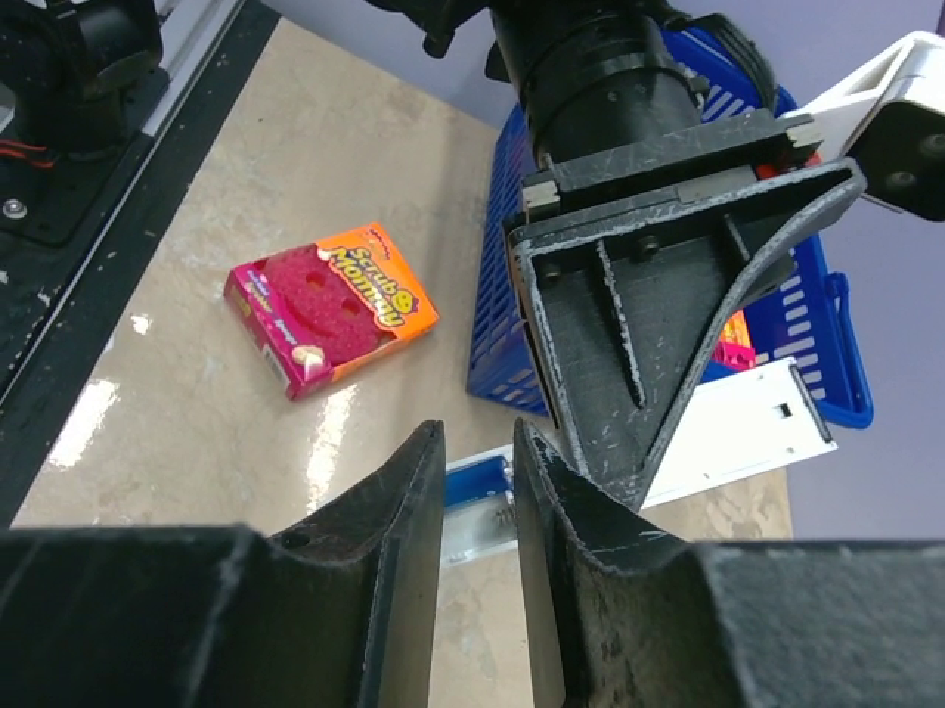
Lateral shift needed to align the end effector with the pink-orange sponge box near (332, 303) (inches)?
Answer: left 4.6 in
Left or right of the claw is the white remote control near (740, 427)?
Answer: right
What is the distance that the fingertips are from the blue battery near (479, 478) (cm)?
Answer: 2.5 cm
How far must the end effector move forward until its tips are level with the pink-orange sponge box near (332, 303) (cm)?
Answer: 24.6 cm
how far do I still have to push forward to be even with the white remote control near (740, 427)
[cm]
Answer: 1.1 cm
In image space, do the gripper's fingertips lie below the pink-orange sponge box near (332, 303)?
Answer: yes
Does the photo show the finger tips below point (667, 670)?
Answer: no
